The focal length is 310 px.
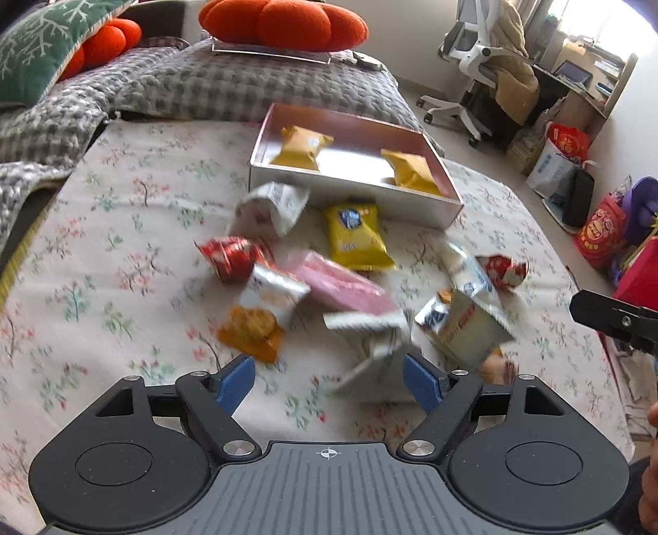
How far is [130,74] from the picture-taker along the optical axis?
393mm

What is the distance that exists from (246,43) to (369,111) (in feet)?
0.945

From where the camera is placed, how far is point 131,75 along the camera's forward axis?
1.294 feet

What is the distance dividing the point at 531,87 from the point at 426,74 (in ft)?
3.164

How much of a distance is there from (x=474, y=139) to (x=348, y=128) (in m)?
1.512

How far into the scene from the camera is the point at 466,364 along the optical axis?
0.239 metres

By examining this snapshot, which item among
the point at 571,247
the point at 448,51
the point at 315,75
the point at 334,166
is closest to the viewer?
the point at 334,166

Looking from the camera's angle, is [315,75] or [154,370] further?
[315,75]

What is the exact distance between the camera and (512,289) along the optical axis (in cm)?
34.4

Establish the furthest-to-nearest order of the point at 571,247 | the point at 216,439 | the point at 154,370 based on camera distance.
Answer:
1. the point at 571,247
2. the point at 154,370
3. the point at 216,439

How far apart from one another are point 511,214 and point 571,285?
16.8 cm

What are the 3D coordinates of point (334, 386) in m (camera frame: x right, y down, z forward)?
(0.004, 0.077, 0.225)

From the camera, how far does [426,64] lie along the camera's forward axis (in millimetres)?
1861

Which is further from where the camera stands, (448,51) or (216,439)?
(448,51)

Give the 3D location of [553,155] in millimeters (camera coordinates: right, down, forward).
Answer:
(1251, -718, 1269)

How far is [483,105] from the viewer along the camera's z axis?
1.577 m

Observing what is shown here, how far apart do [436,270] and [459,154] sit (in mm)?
1422

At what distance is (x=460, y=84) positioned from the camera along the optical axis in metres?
1.873

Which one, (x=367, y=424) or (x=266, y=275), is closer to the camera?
(x=367, y=424)

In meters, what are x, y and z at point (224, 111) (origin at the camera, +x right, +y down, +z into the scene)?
(-0.169, -0.278, 0.417)

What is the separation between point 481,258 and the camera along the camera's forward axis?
33.7 cm

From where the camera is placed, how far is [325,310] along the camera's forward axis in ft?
0.863

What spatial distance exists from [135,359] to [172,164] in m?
0.255
